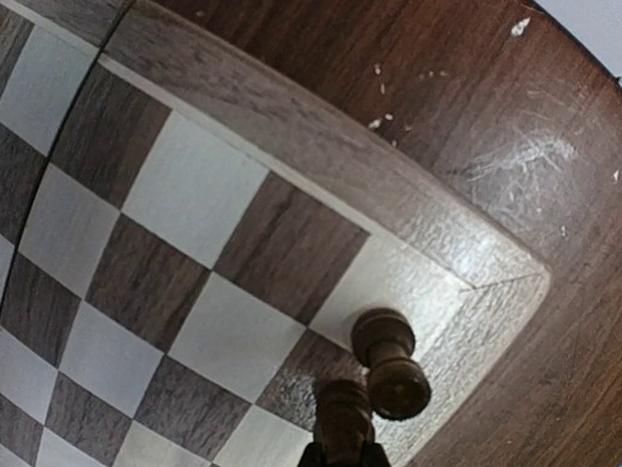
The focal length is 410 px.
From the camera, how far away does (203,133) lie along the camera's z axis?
0.325 ft

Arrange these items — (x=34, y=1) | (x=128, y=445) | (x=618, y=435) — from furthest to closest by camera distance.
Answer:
1. (x=618, y=435)
2. (x=128, y=445)
3. (x=34, y=1)

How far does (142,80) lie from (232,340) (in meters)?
0.07

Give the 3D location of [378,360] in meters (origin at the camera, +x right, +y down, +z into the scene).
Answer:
(0.016, 0.030, 0.093)

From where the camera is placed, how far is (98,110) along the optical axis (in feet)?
0.32

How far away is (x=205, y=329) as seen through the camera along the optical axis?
11.0 centimetres

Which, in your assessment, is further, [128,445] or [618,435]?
[618,435]

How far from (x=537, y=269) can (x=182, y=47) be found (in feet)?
0.37

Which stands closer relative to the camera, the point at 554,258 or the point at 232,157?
the point at 232,157

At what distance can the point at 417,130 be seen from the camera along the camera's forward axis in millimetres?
122

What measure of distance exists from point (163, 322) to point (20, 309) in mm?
54

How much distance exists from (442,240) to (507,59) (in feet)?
0.22

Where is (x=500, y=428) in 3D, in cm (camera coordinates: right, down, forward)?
(7.6, 7.9, 14.2)

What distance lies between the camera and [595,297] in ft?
0.43

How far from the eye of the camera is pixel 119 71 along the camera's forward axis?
0.315 ft

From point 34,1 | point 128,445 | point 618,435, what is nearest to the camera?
point 34,1

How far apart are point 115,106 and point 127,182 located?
0.81 inches

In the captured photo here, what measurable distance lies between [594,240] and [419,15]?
0.329ft

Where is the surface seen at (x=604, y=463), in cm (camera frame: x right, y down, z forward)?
(14.6, 11.6, 14.7)

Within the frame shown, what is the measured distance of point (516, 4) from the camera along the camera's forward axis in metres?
0.11

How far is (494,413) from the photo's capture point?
0.14 meters

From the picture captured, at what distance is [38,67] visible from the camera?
9.6 cm
